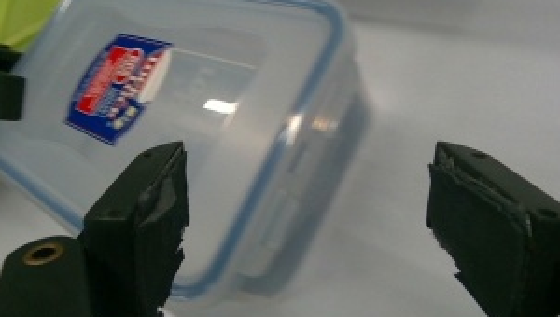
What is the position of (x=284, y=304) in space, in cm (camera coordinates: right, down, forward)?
(0.2, 6.7, 18.7)

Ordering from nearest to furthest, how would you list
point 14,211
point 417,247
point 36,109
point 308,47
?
point 308,47, point 417,247, point 36,109, point 14,211

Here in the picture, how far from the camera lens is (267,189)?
0.133m

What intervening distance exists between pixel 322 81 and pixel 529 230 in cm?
8.6

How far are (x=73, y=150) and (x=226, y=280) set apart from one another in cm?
9.8

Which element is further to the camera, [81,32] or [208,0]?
[81,32]

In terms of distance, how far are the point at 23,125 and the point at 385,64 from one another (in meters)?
0.189

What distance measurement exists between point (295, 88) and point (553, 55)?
0.123 meters

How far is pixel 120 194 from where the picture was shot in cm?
7.5

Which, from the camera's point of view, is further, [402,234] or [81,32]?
[81,32]

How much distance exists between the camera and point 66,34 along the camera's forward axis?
220 millimetres

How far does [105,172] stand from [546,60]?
196 mm

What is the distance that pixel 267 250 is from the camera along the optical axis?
0.459 feet

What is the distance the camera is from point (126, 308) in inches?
2.76

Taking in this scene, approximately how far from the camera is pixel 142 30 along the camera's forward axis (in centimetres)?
18.9

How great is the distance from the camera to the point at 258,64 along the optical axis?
5.97 inches

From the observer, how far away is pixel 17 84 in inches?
7.69

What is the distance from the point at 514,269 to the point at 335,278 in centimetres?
11.7

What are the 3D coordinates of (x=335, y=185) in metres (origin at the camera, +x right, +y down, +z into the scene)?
(0.027, 0.013, 0.198)

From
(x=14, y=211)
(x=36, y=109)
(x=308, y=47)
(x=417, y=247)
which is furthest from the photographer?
(x=14, y=211)

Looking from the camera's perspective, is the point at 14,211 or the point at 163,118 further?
the point at 14,211

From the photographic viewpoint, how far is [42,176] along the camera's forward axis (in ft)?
0.600

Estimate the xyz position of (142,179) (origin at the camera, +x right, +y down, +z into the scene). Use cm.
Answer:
(-2.7, 0.4, 8.0)
